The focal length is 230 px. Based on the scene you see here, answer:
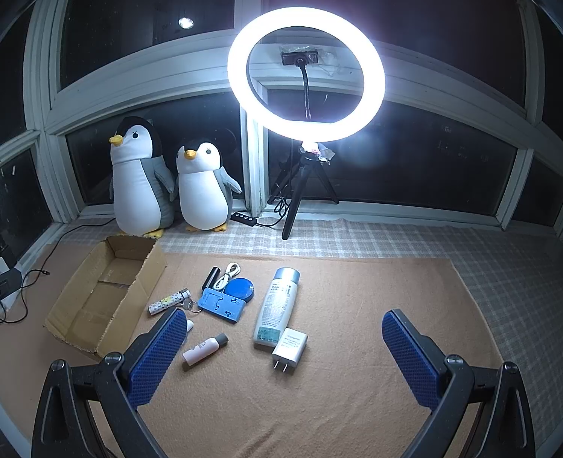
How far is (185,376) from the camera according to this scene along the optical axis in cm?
25.7

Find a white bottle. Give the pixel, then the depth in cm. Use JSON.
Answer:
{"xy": [278, 305], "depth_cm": 33.9}

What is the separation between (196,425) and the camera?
0.655 feet

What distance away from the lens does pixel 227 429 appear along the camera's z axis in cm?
20.0

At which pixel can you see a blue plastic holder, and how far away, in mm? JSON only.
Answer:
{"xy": [222, 305], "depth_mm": 353}

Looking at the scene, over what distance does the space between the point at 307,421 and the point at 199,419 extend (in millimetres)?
138

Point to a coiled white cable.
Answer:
[228,274]

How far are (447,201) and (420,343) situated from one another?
720 millimetres

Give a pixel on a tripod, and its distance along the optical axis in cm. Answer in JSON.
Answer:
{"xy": [305, 75], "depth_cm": 34.6}

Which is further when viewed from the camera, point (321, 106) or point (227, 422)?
point (321, 106)

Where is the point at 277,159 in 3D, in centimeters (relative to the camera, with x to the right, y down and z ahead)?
(-0.9, -16.9, 54.9)

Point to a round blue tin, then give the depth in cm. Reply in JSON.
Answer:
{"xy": [240, 289], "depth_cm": 37.9}

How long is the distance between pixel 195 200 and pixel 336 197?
36.0 centimetres

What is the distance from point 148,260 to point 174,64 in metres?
0.41

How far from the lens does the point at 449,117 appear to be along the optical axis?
438 mm

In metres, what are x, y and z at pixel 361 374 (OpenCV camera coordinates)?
(0.112, 0.200, 0.264)

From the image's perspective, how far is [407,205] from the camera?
0.62m

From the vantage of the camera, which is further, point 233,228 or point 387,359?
point 233,228

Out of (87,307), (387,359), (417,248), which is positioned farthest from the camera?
(417,248)

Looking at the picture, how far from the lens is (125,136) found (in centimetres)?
41.4

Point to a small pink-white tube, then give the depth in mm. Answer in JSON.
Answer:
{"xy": [203, 349], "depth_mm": 279}

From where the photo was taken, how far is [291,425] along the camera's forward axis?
209 millimetres

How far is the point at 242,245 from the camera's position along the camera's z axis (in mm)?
500
